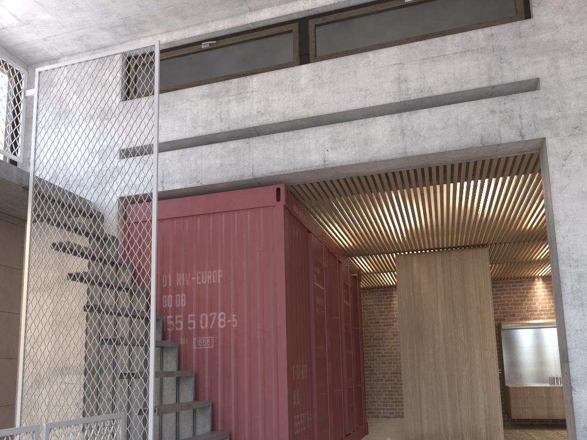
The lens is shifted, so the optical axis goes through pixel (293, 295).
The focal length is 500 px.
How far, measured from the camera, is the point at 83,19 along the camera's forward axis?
17.9ft

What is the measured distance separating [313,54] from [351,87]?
24.5 inches

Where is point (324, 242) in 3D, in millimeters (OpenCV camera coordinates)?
(426, -732, 6858)

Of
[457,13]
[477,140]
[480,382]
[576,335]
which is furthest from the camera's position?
[480,382]

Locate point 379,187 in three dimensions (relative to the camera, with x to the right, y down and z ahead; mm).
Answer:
(938, -1182, 5467)

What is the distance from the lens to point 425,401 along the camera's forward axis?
806 cm

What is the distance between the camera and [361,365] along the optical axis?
843cm

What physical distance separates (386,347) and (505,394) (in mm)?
2841

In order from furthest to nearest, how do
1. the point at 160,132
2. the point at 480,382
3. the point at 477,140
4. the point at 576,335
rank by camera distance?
the point at 480,382, the point at 160,132, the point at 477,140, the point at 576,335

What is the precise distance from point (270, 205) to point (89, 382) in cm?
269

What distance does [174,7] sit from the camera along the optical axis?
531 cm

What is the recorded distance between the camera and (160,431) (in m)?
5.03

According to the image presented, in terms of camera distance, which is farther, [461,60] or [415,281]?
[415,281]

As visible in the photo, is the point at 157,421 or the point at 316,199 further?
the point at 316,199

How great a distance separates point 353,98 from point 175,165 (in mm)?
1991

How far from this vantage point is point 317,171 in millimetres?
4992

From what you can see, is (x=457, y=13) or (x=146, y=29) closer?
(x=457, y=13)

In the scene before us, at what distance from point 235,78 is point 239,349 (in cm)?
292

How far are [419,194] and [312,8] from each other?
2519mm

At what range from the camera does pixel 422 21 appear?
4.93 metres

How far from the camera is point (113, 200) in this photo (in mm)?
5588

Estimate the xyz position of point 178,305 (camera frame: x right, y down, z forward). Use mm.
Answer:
(-1213, 105, 5307)

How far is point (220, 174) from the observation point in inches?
206
